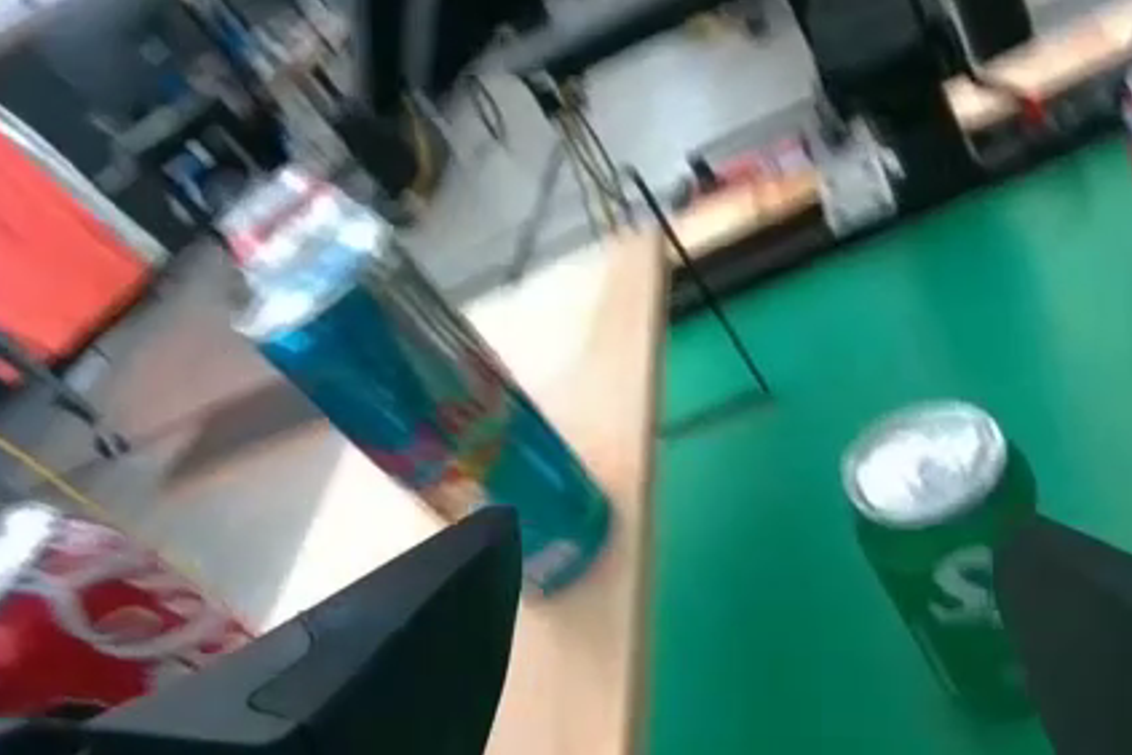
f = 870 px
Please say whether the tall blue can @ (346,319) is too wide for gripper fingers that open to 2.4 cm. Reply YES or NO. -> YES
The green sprite can @ (935,475): which way does the tall blue can @ (346,319) have to move to get there, right or left? -> right
Which way must the green sprite can @ (935,475) move to reach the red Fanta can @ (57,625), left or right? -> left
Tell me if the green sprite can @ (935,475) is up or down from the tall blue can @ (346,319) in this photo. -> down
The tall blue can @ (346,319) is the goal: which vertical direction on screen gets the red Fanta can @ (57,625) there? -> up
